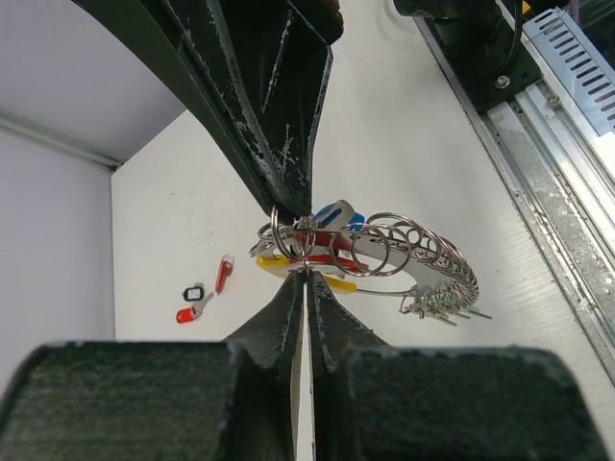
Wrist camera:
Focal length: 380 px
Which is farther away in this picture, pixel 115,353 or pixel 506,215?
pixel 506,215
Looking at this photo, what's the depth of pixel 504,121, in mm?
400 mm
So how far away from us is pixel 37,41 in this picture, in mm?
623 mm
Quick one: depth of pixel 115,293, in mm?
748 mm
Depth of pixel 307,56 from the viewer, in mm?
157 mm
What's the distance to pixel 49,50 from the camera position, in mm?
640 mm
